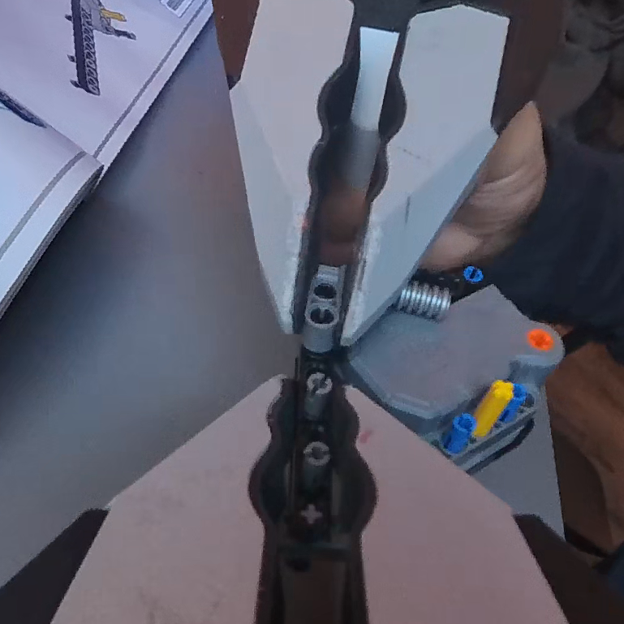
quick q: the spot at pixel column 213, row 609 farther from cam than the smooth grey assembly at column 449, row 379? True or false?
false

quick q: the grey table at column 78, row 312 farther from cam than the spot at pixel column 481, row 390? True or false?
true

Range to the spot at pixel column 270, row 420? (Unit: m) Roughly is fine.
Roughly 0.11 m.

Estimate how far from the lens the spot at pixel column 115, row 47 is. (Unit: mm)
I'd estimate 276 mm.

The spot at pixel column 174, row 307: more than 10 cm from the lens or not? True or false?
true

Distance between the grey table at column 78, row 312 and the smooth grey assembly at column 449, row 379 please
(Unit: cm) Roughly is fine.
Roughly 10 cm.

